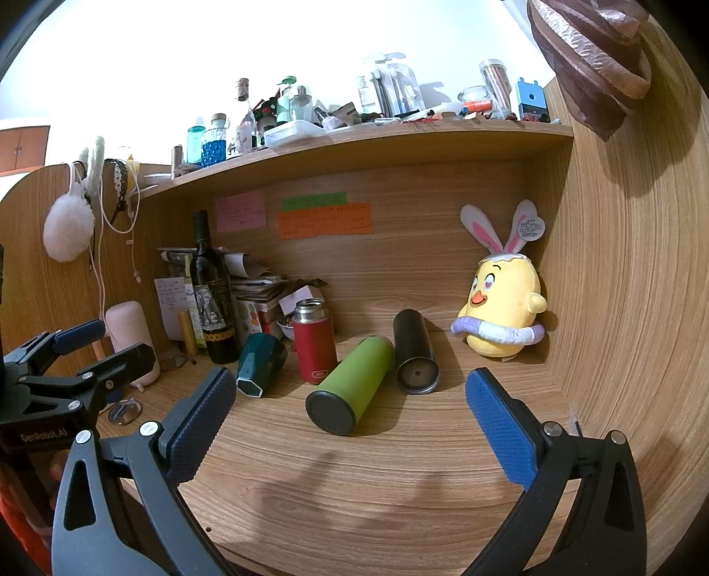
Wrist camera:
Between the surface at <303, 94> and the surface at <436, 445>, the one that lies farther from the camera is the surface at <303, 94>.
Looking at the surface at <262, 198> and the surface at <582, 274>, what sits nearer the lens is the surface at <582, 274>.
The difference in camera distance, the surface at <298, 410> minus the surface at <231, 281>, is -6.8 inches.
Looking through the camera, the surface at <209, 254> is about 18.0 inches away.
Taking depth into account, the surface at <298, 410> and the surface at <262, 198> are 18.3 inches apart.
